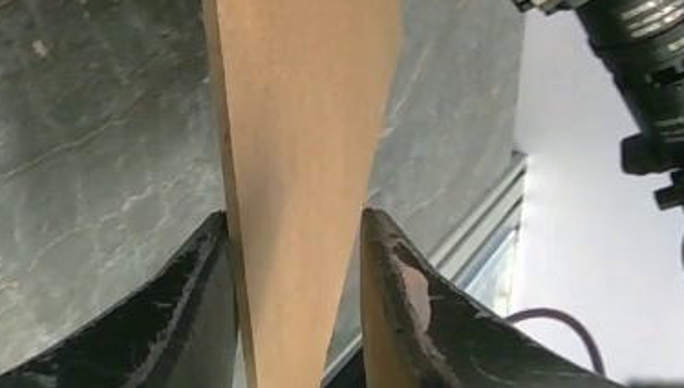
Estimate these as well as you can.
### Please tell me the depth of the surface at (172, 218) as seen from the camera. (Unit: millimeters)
294 millimeters.

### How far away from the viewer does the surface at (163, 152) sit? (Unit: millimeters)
About 279 millimeters.

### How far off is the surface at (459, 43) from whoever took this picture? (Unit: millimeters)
Roughly 505 millimeters from the viewpoint.

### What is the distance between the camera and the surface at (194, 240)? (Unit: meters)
Estimated at 0.125 meters.

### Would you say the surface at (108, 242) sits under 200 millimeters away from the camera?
No

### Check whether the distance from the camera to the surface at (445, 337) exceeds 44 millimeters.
Yes

